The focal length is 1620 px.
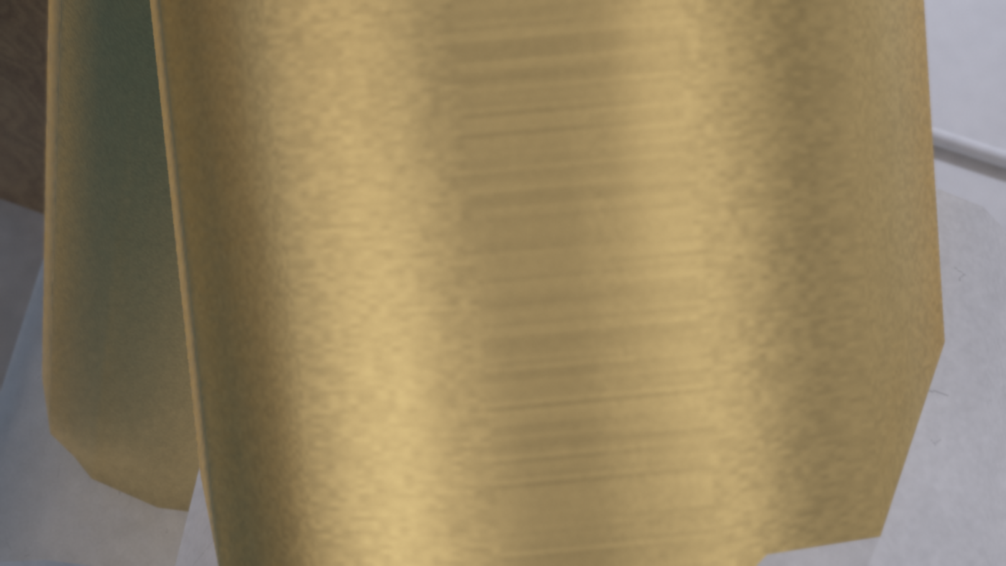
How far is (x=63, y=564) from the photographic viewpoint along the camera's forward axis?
401mm

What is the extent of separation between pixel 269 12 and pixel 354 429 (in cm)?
3.9

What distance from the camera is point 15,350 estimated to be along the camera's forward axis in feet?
1.51

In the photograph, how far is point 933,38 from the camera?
698 mm

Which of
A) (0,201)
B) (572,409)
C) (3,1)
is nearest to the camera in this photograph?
(572,409)

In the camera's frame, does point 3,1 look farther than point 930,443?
Yes

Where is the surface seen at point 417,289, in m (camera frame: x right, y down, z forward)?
(-0.008, 0.001, 0.143)

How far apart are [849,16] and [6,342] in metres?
0.54

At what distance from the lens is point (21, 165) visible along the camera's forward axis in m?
0.63

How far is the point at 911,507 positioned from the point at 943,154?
21.16 inches

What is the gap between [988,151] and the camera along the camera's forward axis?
66.1 cm

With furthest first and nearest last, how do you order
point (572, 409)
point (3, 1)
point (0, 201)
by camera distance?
point (0, 201) → point (3, 1) → point (572, 409)

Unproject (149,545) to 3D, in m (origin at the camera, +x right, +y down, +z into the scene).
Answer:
(-0.088, 0.065, 0.402)

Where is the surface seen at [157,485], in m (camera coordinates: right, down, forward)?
(-0.084, 0.049, 0.393)

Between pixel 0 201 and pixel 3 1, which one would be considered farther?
pixel 0 201

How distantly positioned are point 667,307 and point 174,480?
0.878 ft

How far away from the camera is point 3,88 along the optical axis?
57.8cm

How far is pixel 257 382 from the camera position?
0.15 metres

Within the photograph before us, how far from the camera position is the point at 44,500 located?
1.347ft

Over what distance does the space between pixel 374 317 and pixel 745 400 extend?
0.03 metres

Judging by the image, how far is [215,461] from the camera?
16.4cm

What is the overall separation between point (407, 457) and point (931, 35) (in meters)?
0.60
